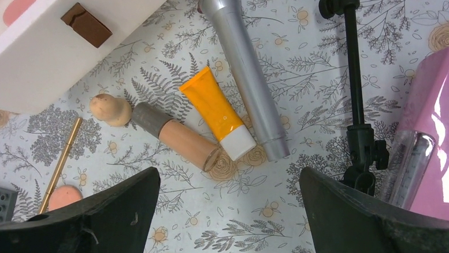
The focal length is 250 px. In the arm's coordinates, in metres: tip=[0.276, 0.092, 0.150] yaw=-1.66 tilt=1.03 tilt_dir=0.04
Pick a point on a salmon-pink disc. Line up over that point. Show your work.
Salmon-pink disc: at (65, 195)
Where the gripper would land: (259, 174)
Gap right in the picture ~ -0.262 m
Gap up in the picture ~ -0.024 m
Picture right, in the arm's axes = (cos(yaw), sin(yaw)) = (cos(-1.66), sin(-1.66)) = (-0.089, -0.996)
Picture up, in the arm's axes = (-sin(yaw), cos(yaw)) = (0.996, -0.089)
Move = gap right * picture right + gap up * picture up = -0.262 * (-0.089, -0.996) + (-0.024) * (0.996, -0.089) = (-0.001, 0.263) m
New position = tip + move = (0.276, 0.092) + (-0.001, 0.263) = (0.275, 0.355) m
Distance to move = sqrt((-0.001)**2 + 0.263**2) = 0.263 m
Lined up before moving (within 0.02 m)? 0.263 >= 0.02, so no
